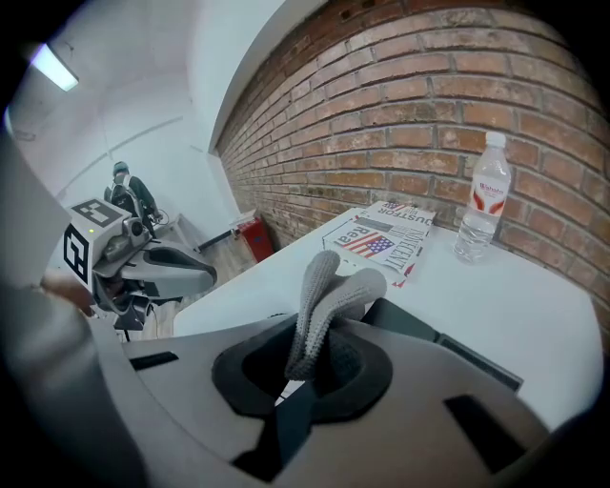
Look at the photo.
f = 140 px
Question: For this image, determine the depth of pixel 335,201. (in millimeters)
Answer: 561

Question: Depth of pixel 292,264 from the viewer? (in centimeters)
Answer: 30

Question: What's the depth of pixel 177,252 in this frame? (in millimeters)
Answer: 149

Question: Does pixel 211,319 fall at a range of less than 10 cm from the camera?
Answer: no

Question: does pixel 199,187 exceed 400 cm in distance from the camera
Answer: no

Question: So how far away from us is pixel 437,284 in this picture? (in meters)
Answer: 0.18

